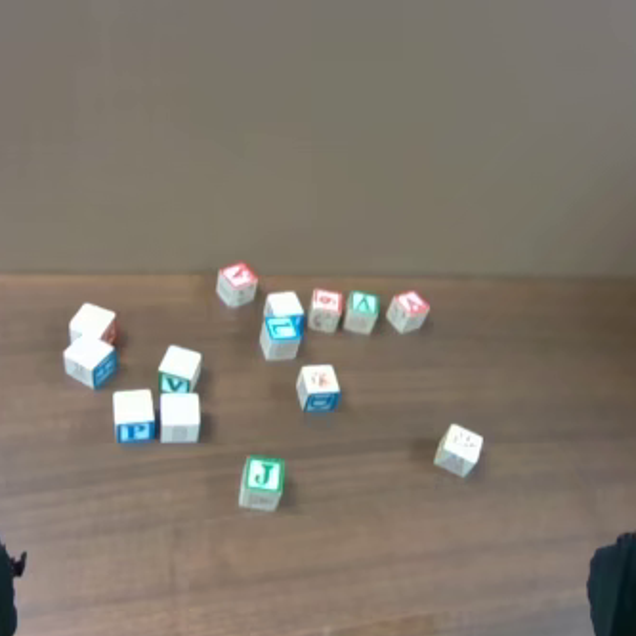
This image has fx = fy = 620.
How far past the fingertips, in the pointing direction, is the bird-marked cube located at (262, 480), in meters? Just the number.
0.312

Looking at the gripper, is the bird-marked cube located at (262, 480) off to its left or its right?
left

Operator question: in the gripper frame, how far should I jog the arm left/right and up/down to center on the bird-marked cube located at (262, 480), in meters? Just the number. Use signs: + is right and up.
-0.040, -0.231

